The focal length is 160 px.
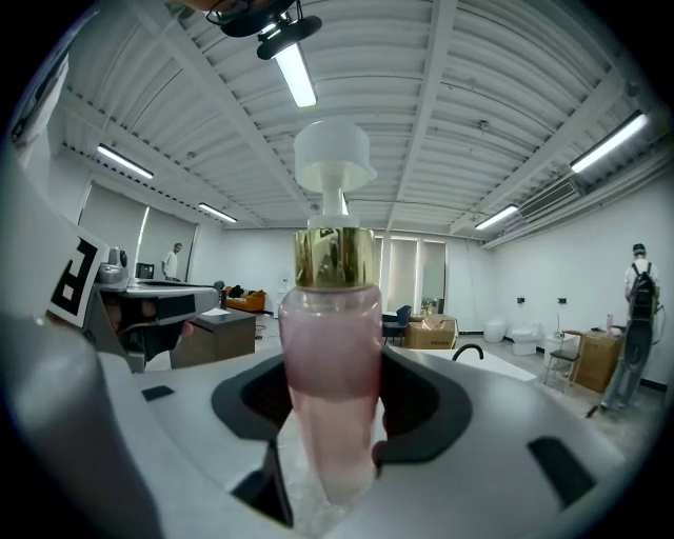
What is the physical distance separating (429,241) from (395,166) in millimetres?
2925

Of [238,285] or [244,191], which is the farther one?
[238,285]

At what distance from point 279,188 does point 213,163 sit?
139.0cm

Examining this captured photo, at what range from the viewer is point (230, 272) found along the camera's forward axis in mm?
5076

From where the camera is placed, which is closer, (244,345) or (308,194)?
(244,345)

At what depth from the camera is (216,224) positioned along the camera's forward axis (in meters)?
4.909

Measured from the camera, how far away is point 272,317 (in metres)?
4.370

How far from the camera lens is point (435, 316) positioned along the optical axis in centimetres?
298.5

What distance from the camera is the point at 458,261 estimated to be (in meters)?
4.056

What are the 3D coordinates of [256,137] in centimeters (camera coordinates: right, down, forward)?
(-109.6, -172.6, 157.8)

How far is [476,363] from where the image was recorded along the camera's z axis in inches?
42.66

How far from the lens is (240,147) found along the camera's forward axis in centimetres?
182.1

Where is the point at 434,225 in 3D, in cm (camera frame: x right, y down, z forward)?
(264.3, -123.4, 402.9)

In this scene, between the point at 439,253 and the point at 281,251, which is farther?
the point at 281,251

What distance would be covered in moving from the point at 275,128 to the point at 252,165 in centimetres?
98.9

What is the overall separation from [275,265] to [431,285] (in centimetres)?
478.2

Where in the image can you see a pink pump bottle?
[329,358]

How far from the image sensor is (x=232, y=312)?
1.387m
